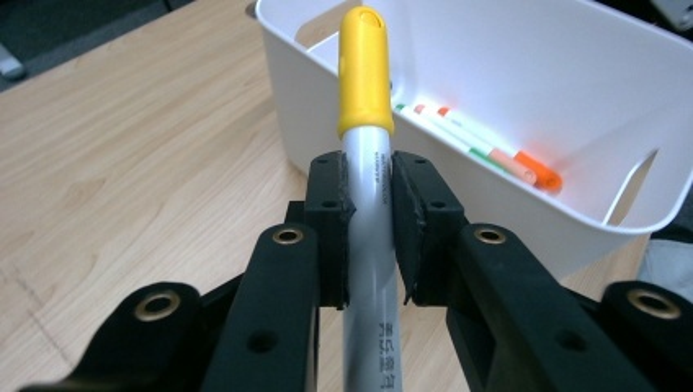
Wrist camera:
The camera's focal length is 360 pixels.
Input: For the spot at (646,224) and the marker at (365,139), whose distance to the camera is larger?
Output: That's the spot at (646,224).
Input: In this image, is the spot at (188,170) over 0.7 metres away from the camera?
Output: Nope
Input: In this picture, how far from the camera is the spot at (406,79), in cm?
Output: I'd say 37 centimetres.
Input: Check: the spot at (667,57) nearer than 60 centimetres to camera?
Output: Yep
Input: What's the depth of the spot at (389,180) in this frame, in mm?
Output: Roughly 114 millimetres.
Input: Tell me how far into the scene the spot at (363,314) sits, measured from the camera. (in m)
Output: Approximately 0.09 metres.
